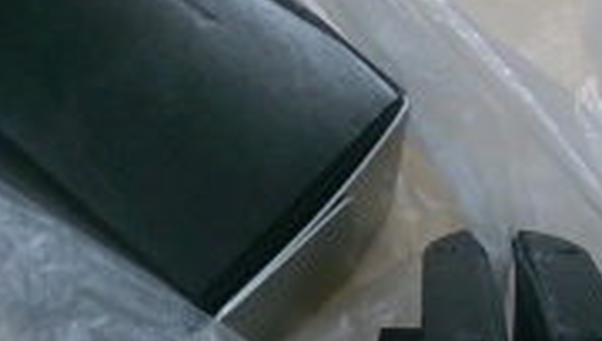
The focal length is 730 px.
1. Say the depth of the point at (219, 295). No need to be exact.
0.08 meters.
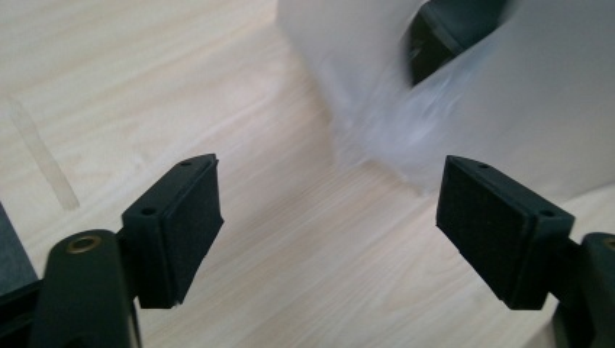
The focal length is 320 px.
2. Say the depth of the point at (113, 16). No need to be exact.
0.23 meters.
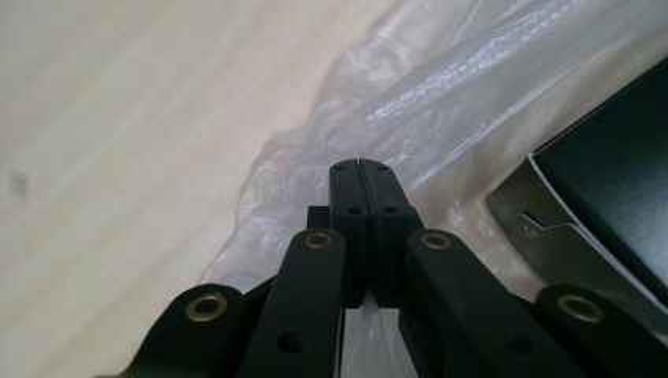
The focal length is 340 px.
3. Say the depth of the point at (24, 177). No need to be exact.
0.19 meters.
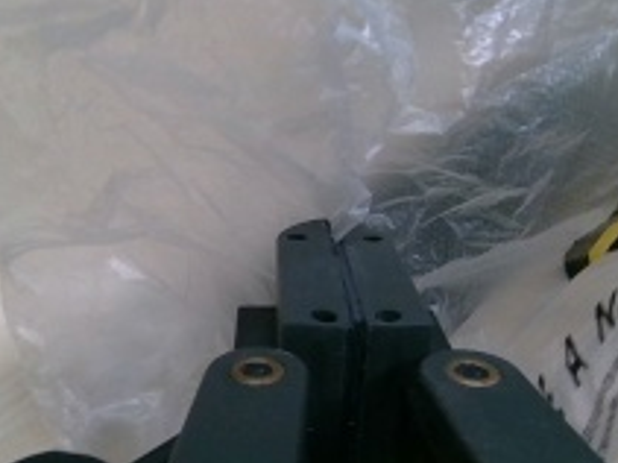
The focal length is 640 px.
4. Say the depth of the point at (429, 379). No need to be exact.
0.07 meters.
